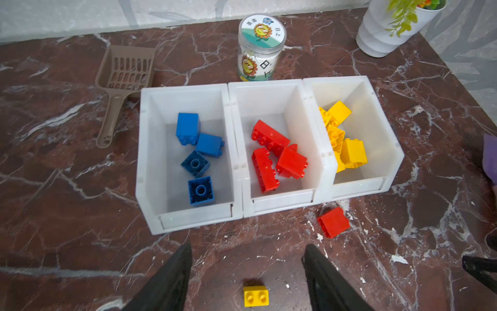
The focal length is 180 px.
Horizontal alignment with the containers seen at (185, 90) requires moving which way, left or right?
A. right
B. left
B

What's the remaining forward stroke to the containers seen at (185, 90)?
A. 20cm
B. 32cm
A

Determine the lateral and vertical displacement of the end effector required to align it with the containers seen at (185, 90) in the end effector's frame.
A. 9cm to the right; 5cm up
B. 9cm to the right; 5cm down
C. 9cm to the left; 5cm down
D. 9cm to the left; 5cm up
D

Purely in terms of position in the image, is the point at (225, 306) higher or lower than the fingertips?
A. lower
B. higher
A

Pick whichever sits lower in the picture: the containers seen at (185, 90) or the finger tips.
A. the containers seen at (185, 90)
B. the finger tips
B

